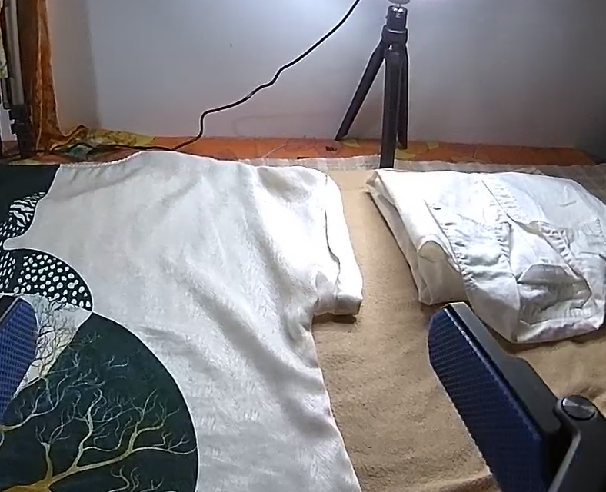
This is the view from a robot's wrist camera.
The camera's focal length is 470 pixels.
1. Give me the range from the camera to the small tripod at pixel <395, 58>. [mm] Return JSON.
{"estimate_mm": 557}
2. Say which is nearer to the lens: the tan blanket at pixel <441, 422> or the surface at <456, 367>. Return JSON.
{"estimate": "surface at <456, 367>"}
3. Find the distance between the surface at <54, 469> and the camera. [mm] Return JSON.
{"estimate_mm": 244}
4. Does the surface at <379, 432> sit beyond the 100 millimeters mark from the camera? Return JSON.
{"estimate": true}
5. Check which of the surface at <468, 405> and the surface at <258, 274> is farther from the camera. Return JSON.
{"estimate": "surface at <258, 274>"}
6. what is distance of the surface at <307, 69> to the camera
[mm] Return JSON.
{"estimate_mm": 627}
